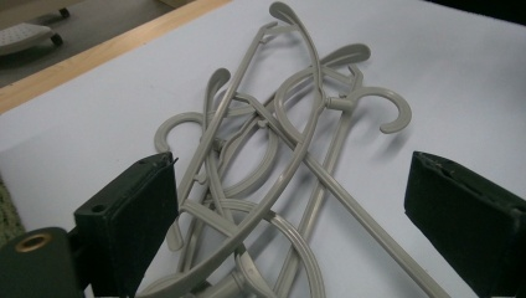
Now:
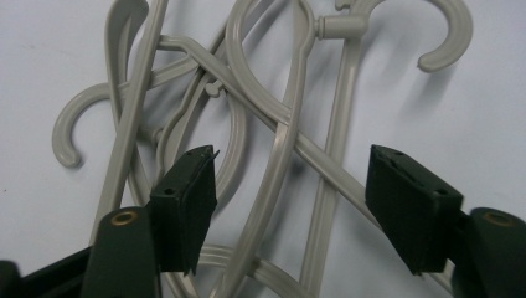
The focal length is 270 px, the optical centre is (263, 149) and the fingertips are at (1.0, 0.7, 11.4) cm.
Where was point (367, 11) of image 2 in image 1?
[355, 99]
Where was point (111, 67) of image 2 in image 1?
[204, 102]
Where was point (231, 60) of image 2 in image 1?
[276, 109]
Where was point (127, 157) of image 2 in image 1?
[206, 150]
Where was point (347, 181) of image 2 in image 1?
[333, 182]
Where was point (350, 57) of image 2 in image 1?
[343, 122]
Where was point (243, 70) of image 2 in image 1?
[282, 115]
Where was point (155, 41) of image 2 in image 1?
[233, 93]
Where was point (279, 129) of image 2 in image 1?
[297, 146]
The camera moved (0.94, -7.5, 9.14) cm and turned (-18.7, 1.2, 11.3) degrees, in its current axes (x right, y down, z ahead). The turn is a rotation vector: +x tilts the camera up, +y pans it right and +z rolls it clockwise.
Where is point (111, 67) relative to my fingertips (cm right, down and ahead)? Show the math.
Match in image 1: (204, 102)
Lens distortion: small
With the camera's turn undone = (204, 102) rotated by (18.7, -1.2, -11.3) degrees = (173, 18)
Parallax in x = 173 - 111 = 62 px
Pixels from centre = 173 - 263 = -90 px
Depth = (focal length × move right - pixels from centre × move ahead) / parallax = (270 × 0.94 - (-90) × 9.14) / 62 = (253.8 - (-822.6)) / 62 = 1076.4 / 62 = 17.4 cm
Right of the camera = (x - centre x) × depth / focal length = (111 - 263) × 17.4 / 270 = -9.8 cm
Down from the camera = (y - centre y) × depth / focal length = (67 - 149) × 17.4 / 270 = -5.3 cm
Offset = (right, down, depth) - fingertips = (-9.8, -5.3, 17.4) - (1.0, 0.7, 11.4) = (-10.8, -6.0, 6.0) cm
Between the fingers? no
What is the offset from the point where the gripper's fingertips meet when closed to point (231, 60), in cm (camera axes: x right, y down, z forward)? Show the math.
Match in image 1: (276, 109)
Lens distortion: small
With the camera's turn undone = (276, 109) rotated by (18.7, -1.2, -11.3) degrees = (253, 10)
Parallax in y = 10 - 60 = -50 px
Pixels from centre = 10 - 149 = -139 px
Depth = (focal length × move down - pixels from centre × move ahead) / parallax = (270 × (-7.5) - (-139) × 9.14) / (-50) = (-2025 - (-1270.46)) / (-50) = -754.54 / (-50) = 15.1 cm
Right of the camera = (x - centre x) × depth / focal length = (231 - 263) × 15.1 / 270 = -1.8 cm
Down from the camera = (y - centre y) × depth / focal length = (60 - 149) × 15.1 / 270 = -5.0 cm
Offset = (right, down, depth) - fingertips = (-1.8, -5.0, 15.1) - (1.0, 0.7, 11.4) = (-2.8, -5.7, 3.7) cm
Between the fingers? no
